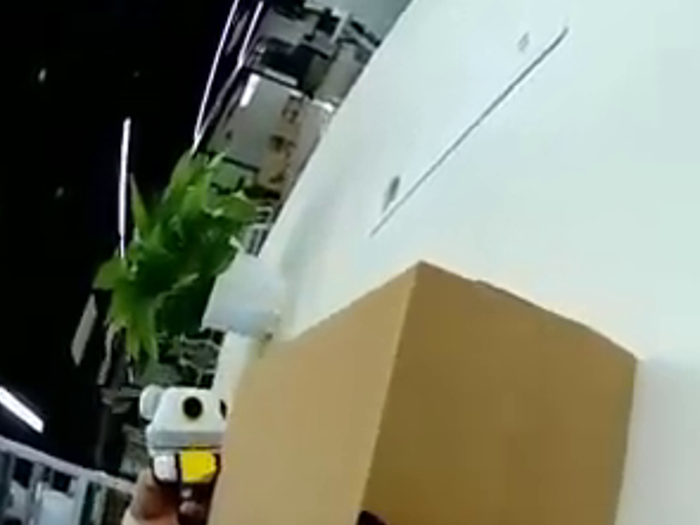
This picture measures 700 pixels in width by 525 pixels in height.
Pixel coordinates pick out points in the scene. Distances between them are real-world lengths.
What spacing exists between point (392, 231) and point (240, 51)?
5675 millimetres

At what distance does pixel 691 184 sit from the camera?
0.497 ft

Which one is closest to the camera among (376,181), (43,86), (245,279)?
(376,181)

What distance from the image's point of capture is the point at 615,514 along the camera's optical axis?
124 millimetres

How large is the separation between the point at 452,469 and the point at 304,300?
0.601m

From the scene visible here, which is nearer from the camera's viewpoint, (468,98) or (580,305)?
(580,305)

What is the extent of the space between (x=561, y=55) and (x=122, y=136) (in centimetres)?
493.3

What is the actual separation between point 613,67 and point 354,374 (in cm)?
21.0

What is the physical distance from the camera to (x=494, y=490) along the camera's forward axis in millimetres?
108

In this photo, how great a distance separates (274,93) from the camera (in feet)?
19.161

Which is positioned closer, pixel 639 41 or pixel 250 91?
pixel 639 41

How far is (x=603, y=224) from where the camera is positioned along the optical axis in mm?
193

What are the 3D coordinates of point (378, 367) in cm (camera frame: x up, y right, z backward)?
(-2.5, 0.7, -11.7)

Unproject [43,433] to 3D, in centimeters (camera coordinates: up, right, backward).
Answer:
(-141.0, -275.8, -363.2)

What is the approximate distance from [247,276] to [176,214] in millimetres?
158

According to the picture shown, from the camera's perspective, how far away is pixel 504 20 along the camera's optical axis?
1.255ft

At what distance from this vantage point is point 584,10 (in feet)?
0.860

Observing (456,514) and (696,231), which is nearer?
(456,514)

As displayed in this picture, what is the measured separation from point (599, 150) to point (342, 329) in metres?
0.154

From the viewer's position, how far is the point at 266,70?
5.543m

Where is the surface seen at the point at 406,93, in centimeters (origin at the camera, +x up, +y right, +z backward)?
(21.2, 6.8, -59.7)

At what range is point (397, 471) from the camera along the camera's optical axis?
0.336ft

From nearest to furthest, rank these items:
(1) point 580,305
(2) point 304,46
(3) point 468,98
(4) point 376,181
(1) point 580,305 → (3) point 468,98 → (4) point 376,181 → (2) point 304,46
